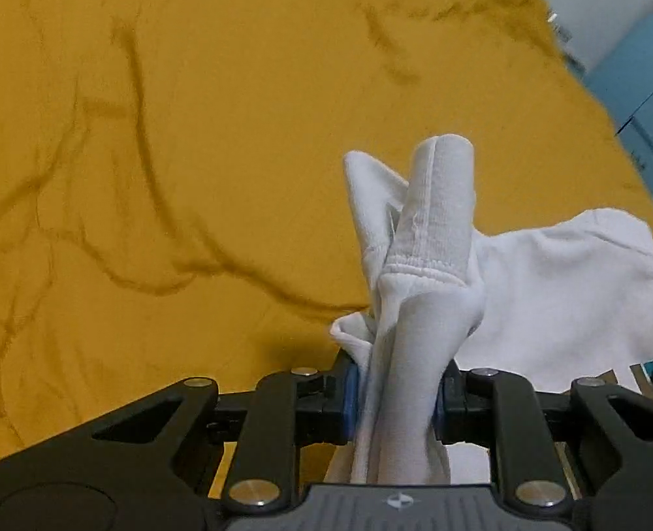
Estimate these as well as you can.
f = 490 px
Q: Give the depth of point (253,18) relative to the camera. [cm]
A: About 46.9 cm.
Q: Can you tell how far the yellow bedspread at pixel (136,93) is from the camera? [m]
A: Roughly 0.322 m from the viewpoint.
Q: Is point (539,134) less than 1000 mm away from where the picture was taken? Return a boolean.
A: true
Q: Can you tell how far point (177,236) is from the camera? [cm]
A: It's 26.4 cm away.
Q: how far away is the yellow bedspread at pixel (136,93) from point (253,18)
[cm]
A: I'd say 21.1 cm.
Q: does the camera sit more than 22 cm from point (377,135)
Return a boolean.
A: true
